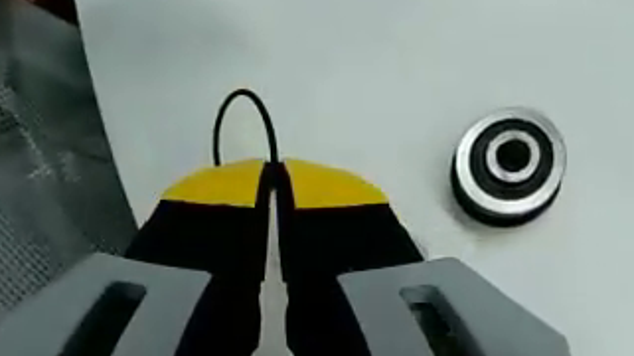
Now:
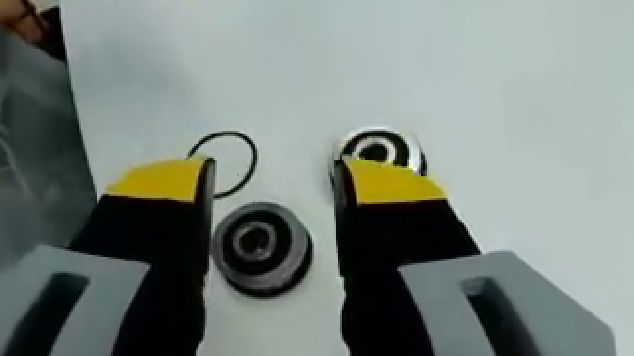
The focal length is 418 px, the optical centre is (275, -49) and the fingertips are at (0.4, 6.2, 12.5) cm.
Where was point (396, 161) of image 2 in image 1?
[540, 162]
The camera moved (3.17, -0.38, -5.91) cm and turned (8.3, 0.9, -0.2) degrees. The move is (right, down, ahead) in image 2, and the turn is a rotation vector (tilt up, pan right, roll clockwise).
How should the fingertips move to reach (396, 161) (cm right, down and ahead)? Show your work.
Same point in image 1: (540, 162)
Lens distortion: too large to triangulate
Estimated depth ≈ 15.6 cm
Right of the camera ≈ 5.1 cm
Down from the camera ≈ 8.9 cm
From the fingertips = (right, down, depth) - fingertips = (5.1, 8.9, 15.6) - (0.4, 6.2, 12.5) = (4.7, 2.7, 3.1) cm
Between the fingers? no
